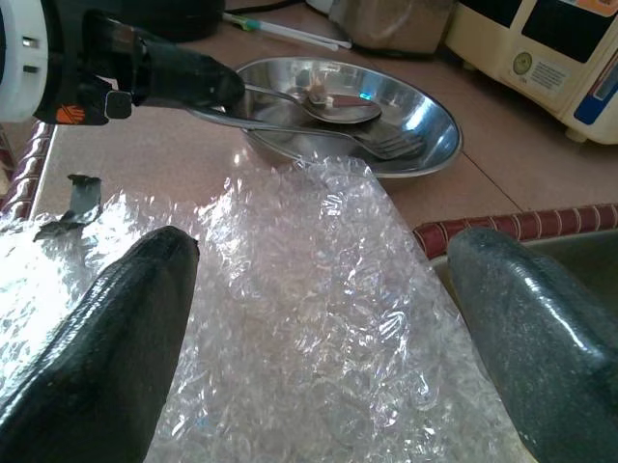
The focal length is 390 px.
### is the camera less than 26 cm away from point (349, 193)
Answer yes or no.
Yes

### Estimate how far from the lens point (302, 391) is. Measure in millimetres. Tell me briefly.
Relative to the camera, point (302, 391) sits at a depth of 110 mm.

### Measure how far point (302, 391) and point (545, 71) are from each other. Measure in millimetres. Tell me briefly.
The 3D distance between point (302, 391) and point (545, 71) comes to 372 mm.

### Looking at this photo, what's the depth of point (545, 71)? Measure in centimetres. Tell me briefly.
The distance from the camera to point (545, 71) is 34.8 cm.

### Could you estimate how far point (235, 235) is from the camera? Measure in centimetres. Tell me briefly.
Point (235, 235) has a depth from the camera of 15.5 cm.

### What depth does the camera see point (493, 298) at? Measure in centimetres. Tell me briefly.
The estimated depth of point (493, 298) from the camera is 7.8 cm.

